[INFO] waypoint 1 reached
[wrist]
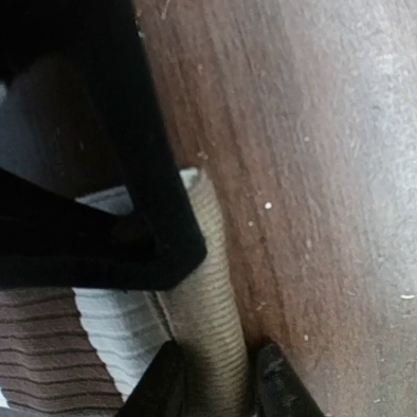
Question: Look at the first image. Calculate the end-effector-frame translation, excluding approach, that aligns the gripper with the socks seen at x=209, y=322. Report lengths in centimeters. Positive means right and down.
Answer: (-0.3, -1.7)

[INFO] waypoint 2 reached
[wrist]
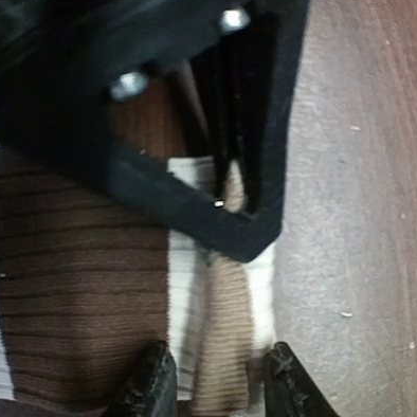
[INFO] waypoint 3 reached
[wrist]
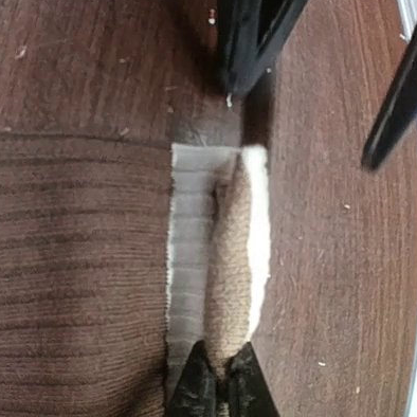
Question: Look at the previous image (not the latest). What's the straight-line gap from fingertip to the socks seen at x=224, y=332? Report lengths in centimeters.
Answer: 0.8

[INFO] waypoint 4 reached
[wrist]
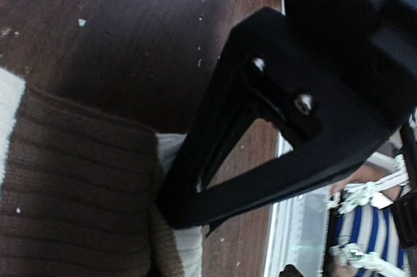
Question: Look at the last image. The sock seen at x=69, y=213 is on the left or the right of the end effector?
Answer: left

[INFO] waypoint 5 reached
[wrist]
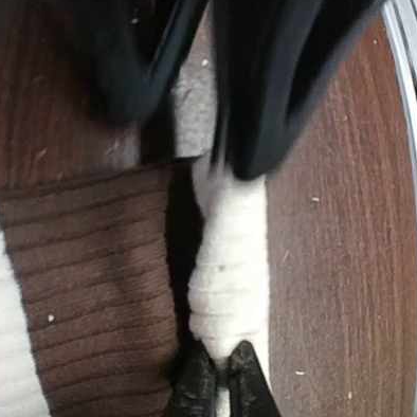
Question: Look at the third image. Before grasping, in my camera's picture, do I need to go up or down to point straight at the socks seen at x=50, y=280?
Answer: up

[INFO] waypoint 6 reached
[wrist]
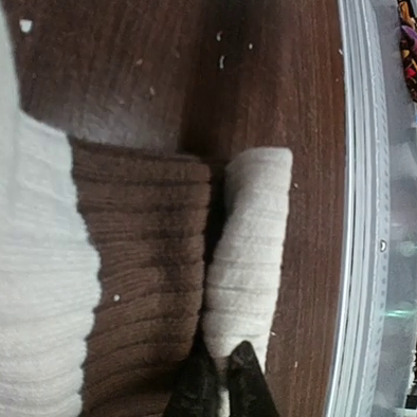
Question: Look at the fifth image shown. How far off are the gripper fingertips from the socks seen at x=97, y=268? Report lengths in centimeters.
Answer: 4.3

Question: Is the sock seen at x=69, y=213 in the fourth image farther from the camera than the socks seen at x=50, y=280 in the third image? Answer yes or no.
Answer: No.

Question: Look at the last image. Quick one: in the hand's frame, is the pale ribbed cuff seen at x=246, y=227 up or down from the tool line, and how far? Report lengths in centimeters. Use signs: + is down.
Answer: -3.5

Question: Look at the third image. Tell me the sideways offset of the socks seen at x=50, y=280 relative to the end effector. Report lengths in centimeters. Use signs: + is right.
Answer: -4.2

